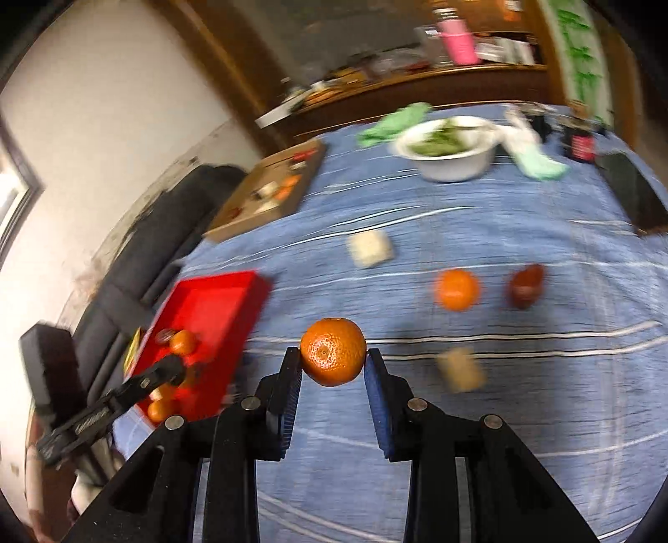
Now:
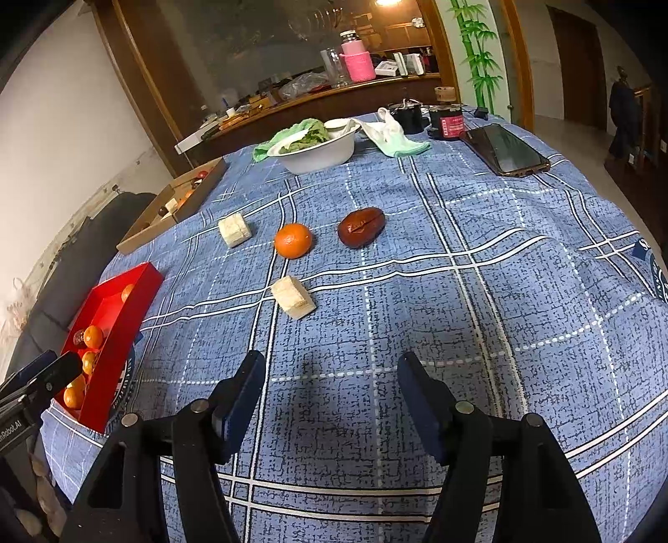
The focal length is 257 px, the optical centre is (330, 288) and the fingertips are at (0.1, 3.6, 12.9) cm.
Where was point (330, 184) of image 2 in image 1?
[474, 208]
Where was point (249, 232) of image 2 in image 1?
[391, 256]
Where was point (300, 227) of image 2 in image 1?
[465, 275]
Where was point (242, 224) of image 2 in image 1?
[384, 246]
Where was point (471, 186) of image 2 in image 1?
[620, 252]
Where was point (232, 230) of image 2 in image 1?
[372, 251]
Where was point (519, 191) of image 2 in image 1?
[656, 266]
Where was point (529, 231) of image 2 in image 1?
[662, 326]
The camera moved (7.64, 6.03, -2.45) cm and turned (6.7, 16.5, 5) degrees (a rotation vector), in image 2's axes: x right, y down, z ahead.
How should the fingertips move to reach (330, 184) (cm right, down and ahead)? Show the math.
Match in image 1: (474, 208)
Lens distortion: too large to triangulate
Depth by eye: about 27.2 cm
Right of the camera: about 0.0 cm
Down from the camera: about -11.7 cm
Offset = (right, down, depth) - fingertips = (0.0, -11.7, 27.2) - (0.1, 3.6, 12.9) = (-0.1, -15.3, 14.3) cm
Would the fingertips close on that exact spot? no
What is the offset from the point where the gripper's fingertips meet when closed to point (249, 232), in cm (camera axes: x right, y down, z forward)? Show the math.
Match in image 1: (391, 256)
Lens distortion: too large to triangulate
Depth by eye: about 28.6 cm
Right of the camera: about -9.5 cm
Down from the camera: about -6.5 cm
Offset = (right, down, depth) - fingertips = (-9.5, -6.5, 28.6) - (0.1, 3.6, 12.9) = (-9.6, -10.1, 15.7) cm
Would the fingertips close on that exact spot? no
